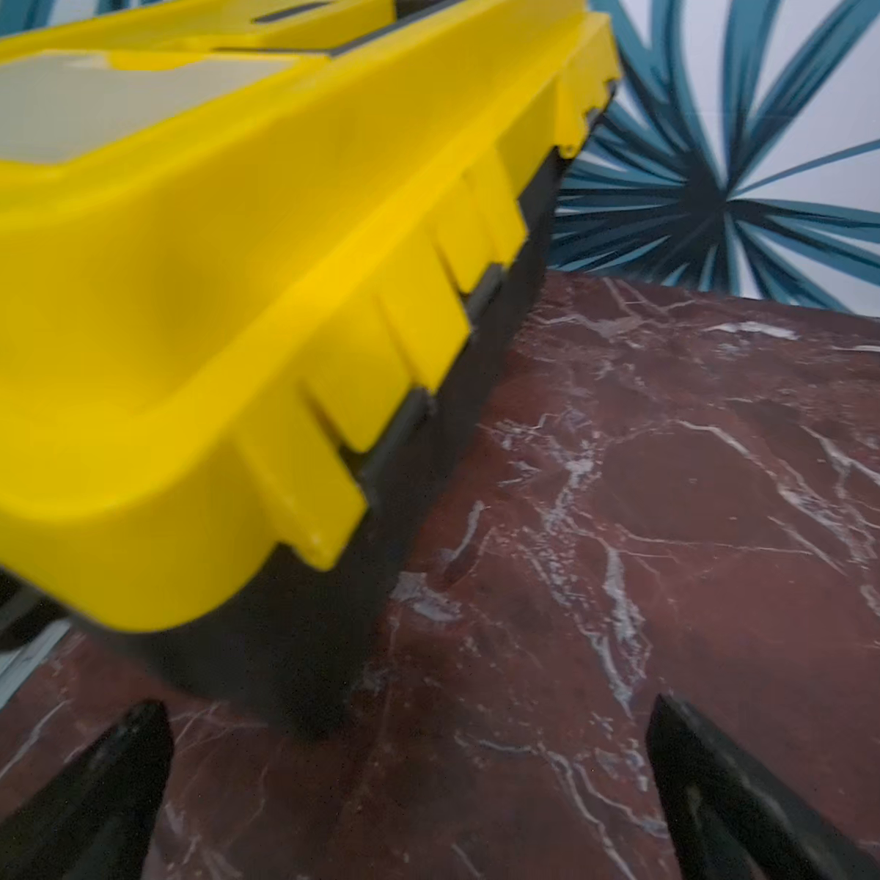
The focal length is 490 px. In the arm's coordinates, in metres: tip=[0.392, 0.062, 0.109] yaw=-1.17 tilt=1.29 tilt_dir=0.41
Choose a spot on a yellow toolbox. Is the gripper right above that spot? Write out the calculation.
Yellow toolbox: pixel (108, 270)
Spot straight below the gripper: (411, 833)
Gap right in the picture ≈ -0.038 m
Gap up in the picture ≈ 0.025 m
Picture right, in the arm's axes = (cos(yaw), sin(yaw)) = (cos(-1.17), sin(-1.17)) = (0.390, -0.921)
Picture up, in the arm's axes = (-sin(yaw), cos(yaw)) = (0.921, 0.390)
Move = gap right × picture right + gap up × picture up = -0.038 × (0.390, -0.921) + 0.025 × (0.921, 0.390) = (0.008, 0.045) m
Goal = tip + move = (0.392, 0.062) + (0.008, 0.045) = (0.400, 0.107) m
Length of the move = √(0.008² + 0.045²) = 0.046 m
Lined up (within 0.02 m)? 0.046 ≥ 0.02, so no
